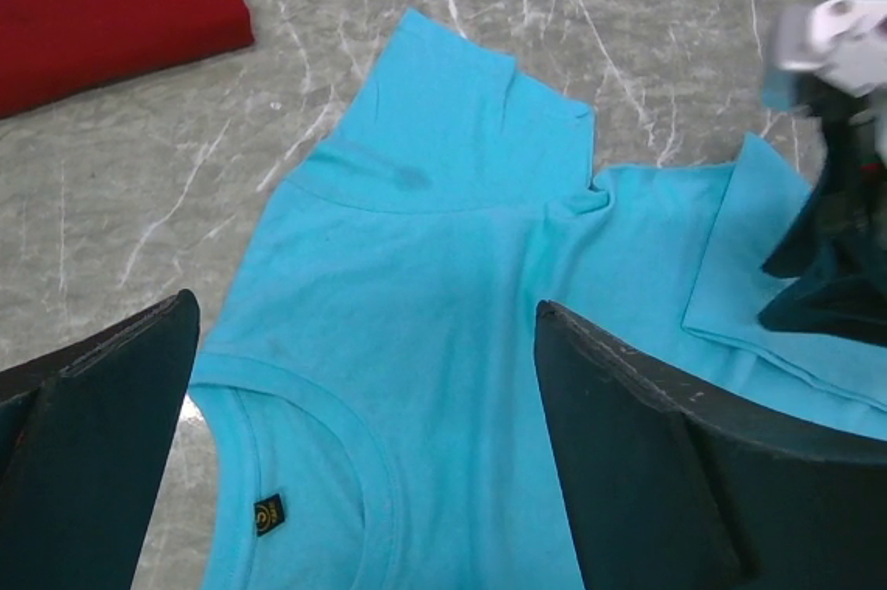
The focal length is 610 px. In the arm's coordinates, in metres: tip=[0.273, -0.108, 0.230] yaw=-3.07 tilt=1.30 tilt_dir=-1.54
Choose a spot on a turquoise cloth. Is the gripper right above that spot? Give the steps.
Turquoise cloth: at (364, 388)
Spot straight below the gripper: (329, 426)
Offset right in the picture: about 0.020 m
Offset up in the picture: about 0.022 m
Picture right, in the arm's axes = (cos(yaw), sin(yaw)) = (cos(-3.07), sin(-3.07)) = (-0.997, -0.072)
Picture up, in the arm's axes = (-sin(yaw), cos(yaw)) = (0.072, -0.997)
Move = offset right * picture right + offset up * picture up = 0.020 * (-0.997, -0.072) + 0.022 * (0.072, -0.997) = (-0.018, -0.023) m
New position = tip + move = (0.273, -0.108) + (-0.018, -0.023) = (0.255, -0.131) m
Distance to move = sqrt((-0.018)^2 + (-0.023)^2) = 0.029 m
Lined up (within 0.02 m)? 0.029 >= 0.02, so no
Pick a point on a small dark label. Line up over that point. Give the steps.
Small dark label: at (271, 516)
Spot straight below the gripper: (329, 426)
Offset right in the picture: about -0.028 m
Offset up in the picture: about -0.047 m
Picture right, in the arm's axes = (cos(yaw), sin(yaw)) = (cos(-3.07), sin(-3.07)) = (-0.997, -0.072)
Picture up, in the arm's axes = (-sin(yaw), cos(yaw)) = (0.072, -0.997)
Move = offset right * picture right + offset up * picture up = -0.028 * (-0.997, -0.072) + (-0.047) * (0.072, -0.997) = (0.025, 0.049) m
New position = tip + move = (0.273, -0.108) + (0.025, 0.049) = (0.298, -0.059) m
Distance to move = sqrt(0.025^2 + 0.049^2) = 0.055 m
Already lined up (within 0.02 m)? 0.055 >= 0.02, so no
